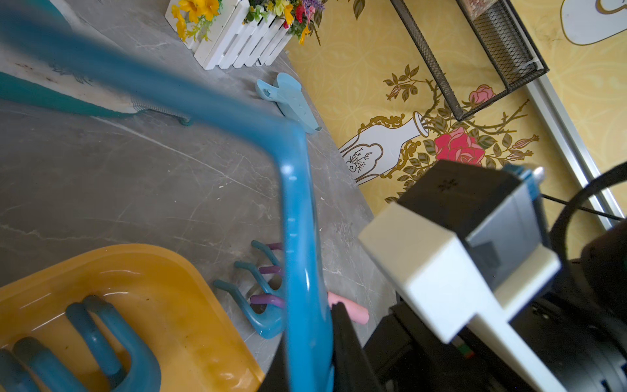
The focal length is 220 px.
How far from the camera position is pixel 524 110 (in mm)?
456

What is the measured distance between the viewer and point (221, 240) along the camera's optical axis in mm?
256

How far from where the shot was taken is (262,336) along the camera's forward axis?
233 millimetres

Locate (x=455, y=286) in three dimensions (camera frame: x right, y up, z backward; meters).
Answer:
(0.037, -0.024, -0.057)

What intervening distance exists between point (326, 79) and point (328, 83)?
0.042ft

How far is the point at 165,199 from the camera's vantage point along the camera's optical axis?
0.758 ft

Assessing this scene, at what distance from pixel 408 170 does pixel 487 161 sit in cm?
17.1

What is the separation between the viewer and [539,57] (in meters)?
0.342

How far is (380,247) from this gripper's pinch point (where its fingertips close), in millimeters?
47

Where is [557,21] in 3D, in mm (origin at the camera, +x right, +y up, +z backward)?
(454, 295, -408)

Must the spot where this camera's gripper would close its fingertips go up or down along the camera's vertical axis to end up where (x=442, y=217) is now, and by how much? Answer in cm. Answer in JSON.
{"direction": "up", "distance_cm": 4.3}

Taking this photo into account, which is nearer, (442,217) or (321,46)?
(442,217)

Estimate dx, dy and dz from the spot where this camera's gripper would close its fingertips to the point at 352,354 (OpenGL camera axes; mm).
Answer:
(11, 4, 30)

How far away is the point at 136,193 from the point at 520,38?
591 millimetres

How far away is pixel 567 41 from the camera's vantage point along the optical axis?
409 millimetres

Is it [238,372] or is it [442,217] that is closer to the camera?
[442,217]

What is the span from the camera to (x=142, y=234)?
0.670 ft

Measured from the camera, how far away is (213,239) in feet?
0.822

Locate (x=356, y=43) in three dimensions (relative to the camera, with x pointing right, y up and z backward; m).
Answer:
(0.109, 0.364, -0.583)

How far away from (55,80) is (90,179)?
8.6 centimetres

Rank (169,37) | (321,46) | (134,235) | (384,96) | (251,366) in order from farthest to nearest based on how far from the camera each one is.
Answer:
(321,46) → (384,96) → (169,37) → (134,235) → (251,366)

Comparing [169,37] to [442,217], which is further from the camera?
[169,37]

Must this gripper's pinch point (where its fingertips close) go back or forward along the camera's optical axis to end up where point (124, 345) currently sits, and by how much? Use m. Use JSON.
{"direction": "forward", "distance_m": 0.058}

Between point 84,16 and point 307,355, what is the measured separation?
39.4cm

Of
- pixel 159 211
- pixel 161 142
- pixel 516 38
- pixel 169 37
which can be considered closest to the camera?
pixel 159 211

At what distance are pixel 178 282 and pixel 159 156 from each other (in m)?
0.144

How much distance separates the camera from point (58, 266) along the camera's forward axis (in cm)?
11.7
